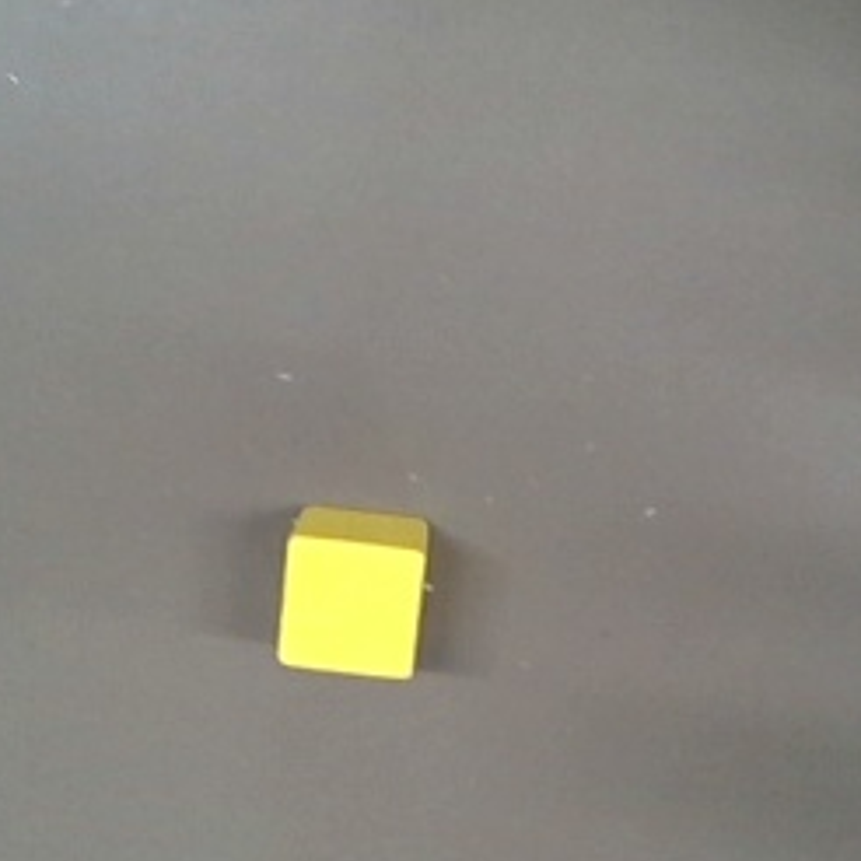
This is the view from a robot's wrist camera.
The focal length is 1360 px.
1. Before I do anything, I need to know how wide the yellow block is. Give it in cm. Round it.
It's about 5 centimetres across.
